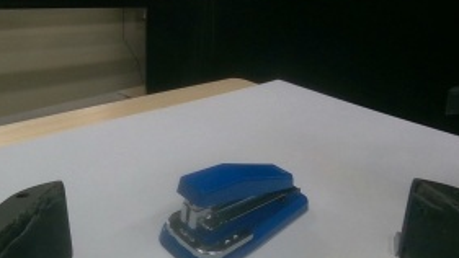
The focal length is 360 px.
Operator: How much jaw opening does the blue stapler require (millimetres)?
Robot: 71
